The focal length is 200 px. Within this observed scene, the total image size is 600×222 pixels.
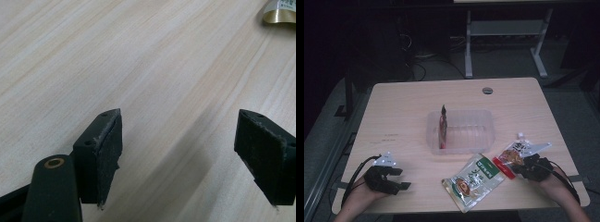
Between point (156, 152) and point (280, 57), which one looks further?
point (280, 57)

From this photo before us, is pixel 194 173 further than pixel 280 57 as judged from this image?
No

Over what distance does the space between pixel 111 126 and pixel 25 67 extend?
0.084m

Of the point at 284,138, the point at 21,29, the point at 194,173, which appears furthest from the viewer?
the point at 21,29

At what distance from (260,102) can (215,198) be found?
7.3cm

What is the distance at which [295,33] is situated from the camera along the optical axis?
0.160 m

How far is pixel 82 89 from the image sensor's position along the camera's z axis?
127 mm

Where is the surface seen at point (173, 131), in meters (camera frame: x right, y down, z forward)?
(0.016, 0.013, 0.123)

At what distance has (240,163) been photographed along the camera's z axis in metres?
0.120

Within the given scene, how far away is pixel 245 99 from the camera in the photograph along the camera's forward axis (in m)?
0.135

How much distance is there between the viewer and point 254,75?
0.142 m

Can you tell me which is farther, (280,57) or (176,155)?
(280,57)

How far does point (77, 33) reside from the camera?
0.139m

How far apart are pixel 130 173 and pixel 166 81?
0.063 metres

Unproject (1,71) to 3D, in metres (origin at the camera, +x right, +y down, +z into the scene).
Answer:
(-0.088, -0.024, 0.126)

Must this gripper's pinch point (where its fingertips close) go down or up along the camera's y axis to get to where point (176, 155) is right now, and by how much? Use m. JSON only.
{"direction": "down", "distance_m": 0.020}

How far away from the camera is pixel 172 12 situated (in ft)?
0.504

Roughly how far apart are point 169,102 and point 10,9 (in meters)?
0.124

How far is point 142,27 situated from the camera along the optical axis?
0.480ft

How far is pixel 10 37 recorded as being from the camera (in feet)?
0.438

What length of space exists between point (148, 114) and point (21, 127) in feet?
0.237

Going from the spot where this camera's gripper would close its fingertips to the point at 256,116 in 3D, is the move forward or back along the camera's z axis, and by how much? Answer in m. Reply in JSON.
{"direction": "back", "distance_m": 0.030}

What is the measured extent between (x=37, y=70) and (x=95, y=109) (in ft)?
0.144

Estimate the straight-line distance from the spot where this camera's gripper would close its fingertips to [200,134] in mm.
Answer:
21

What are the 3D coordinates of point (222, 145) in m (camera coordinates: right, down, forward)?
(0.047, 0.022, 0.123)

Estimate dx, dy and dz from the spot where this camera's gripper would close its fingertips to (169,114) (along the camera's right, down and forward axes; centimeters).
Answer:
(-0.4, -0.4, 1.5)

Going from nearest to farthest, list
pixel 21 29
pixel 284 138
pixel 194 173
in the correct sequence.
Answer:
pixel 284 138, pixel 194 173, pixel 21 29
